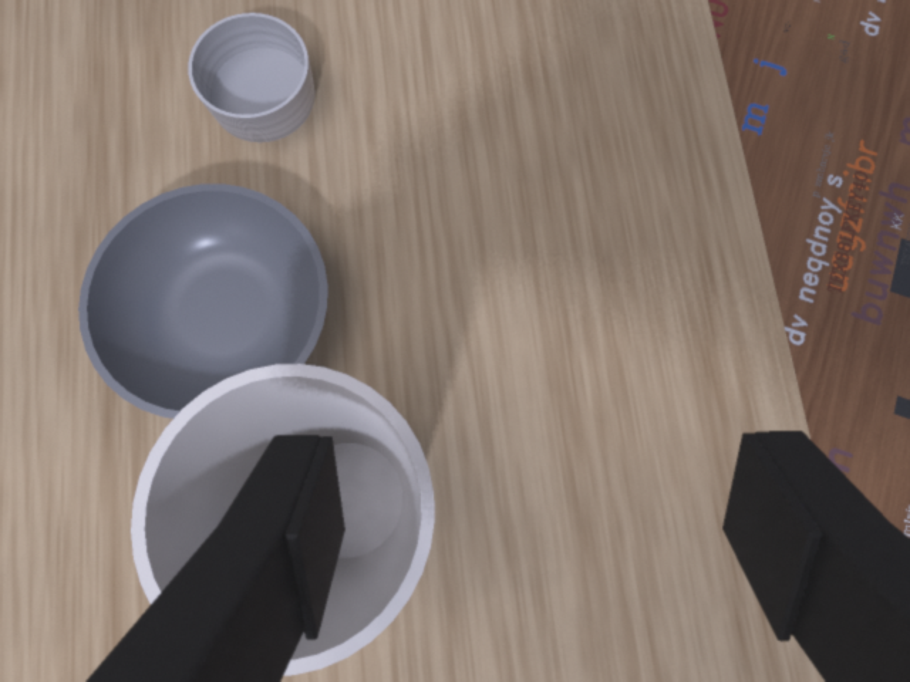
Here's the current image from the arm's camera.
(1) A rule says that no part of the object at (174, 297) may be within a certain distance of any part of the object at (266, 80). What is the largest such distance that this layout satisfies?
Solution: about 3 cm
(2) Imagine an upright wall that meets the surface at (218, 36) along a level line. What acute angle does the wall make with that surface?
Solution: about 4 deg
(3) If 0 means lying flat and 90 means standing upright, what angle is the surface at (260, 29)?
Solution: about 87 deg
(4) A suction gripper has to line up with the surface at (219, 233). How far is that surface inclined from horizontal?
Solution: about 41 deg
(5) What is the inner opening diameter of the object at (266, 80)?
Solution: about 5 cm
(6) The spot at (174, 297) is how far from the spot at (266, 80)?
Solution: about 10 cm
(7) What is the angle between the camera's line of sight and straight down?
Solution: about 13 deg
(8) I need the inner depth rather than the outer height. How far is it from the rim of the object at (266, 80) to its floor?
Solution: about 2 cm
